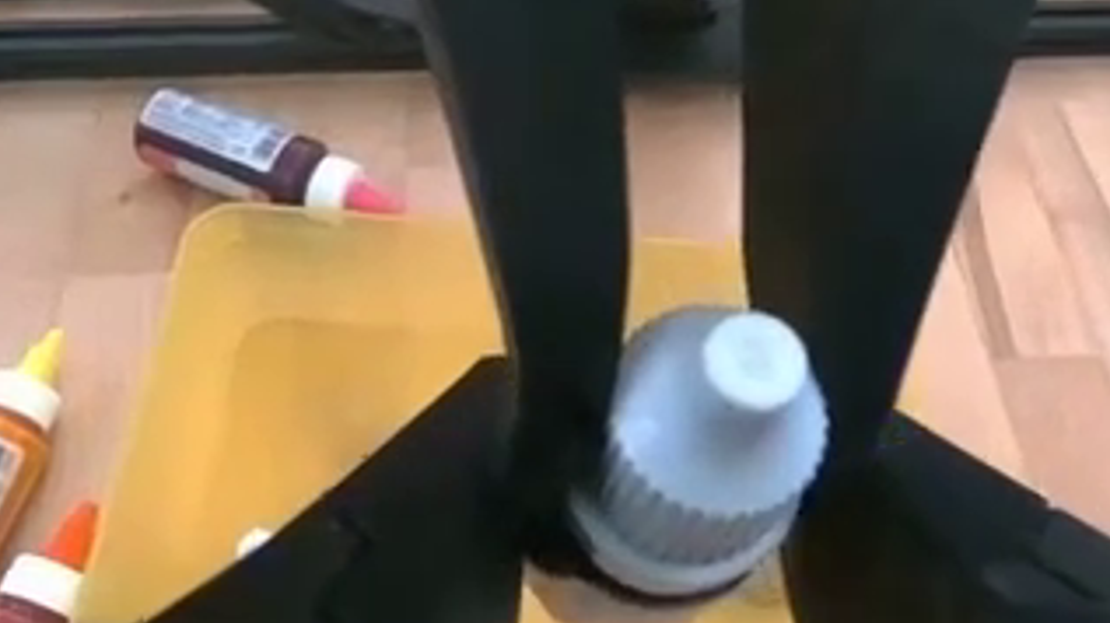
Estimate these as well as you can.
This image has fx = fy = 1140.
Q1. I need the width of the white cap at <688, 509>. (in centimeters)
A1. Around 1.4 cm, I'd say.

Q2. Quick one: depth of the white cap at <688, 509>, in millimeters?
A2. 78 mm, roughly.

